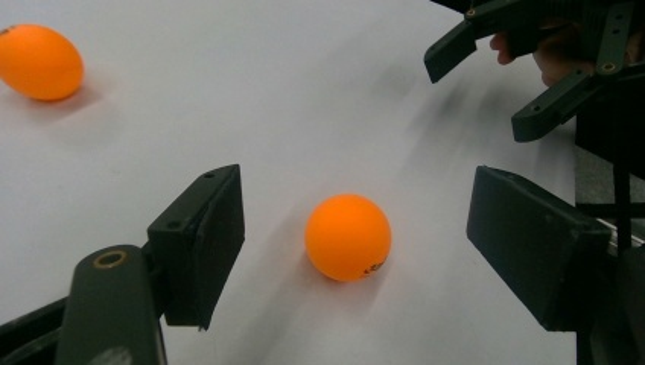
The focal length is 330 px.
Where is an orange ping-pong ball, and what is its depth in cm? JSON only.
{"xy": [347, 234], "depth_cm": 13.8}
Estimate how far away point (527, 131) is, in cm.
17.1
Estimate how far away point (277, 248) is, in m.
0.167
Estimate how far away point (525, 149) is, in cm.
25.7
